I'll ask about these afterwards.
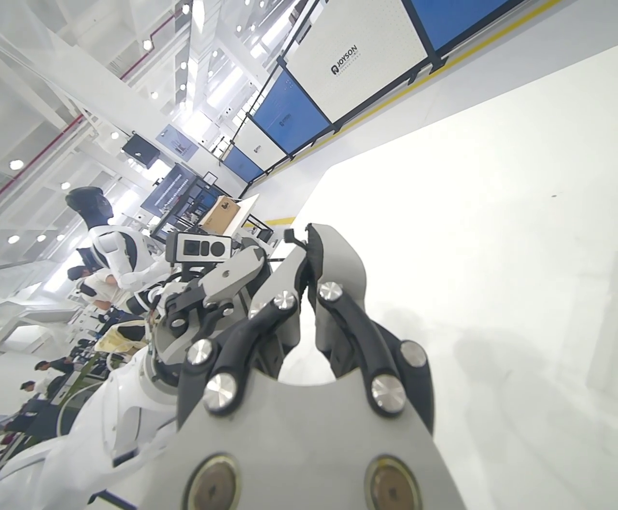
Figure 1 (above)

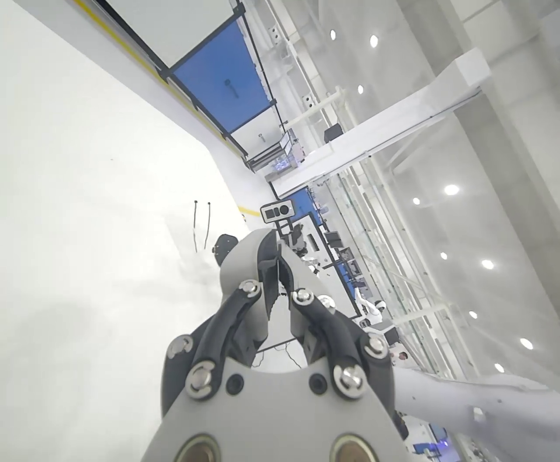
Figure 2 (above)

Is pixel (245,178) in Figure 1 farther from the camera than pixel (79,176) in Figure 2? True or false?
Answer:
True
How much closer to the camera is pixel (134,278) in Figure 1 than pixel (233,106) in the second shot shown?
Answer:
1.29 m
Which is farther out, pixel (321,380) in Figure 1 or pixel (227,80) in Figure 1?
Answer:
Pixel (227,80) in Figure 1
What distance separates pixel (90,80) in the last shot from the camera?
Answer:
About 0.32 m
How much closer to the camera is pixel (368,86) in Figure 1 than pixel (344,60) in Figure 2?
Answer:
1.52 m
